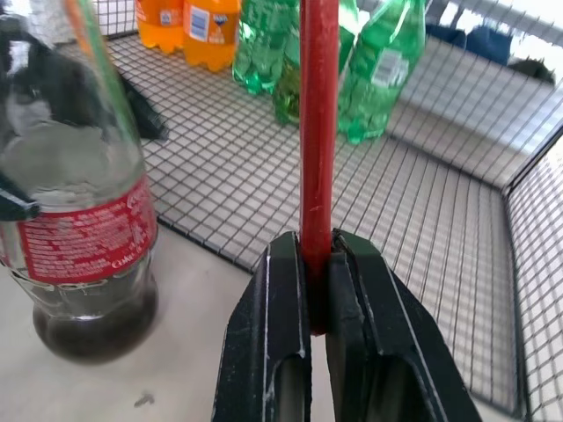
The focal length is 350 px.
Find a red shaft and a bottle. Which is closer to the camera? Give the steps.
Red shaft: at (319, 171), depth: about 7.1 cm
Bottle: at (390, 47), depth: about 30.6 cm
Comparison: 7.1 < 30.6
Closer: red shaft
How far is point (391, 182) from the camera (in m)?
0.352
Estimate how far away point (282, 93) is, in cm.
35.4
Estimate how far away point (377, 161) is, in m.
0.374
